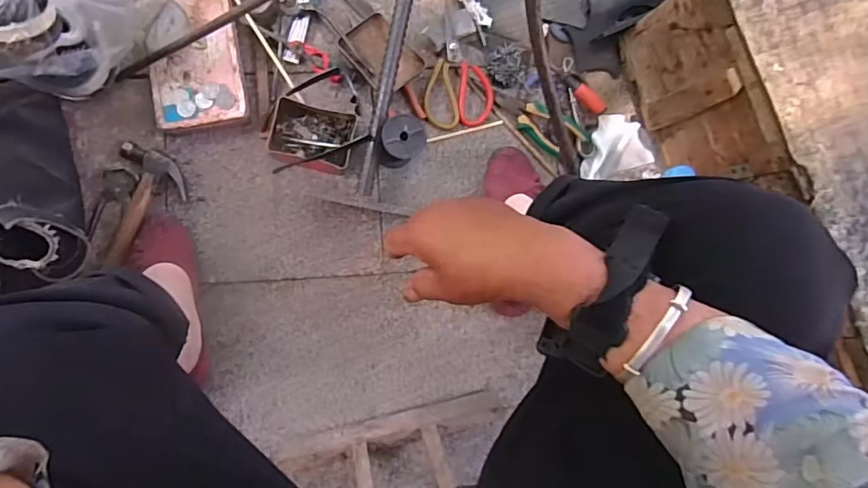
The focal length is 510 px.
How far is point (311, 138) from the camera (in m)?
0.697
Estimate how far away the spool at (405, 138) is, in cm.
70.9
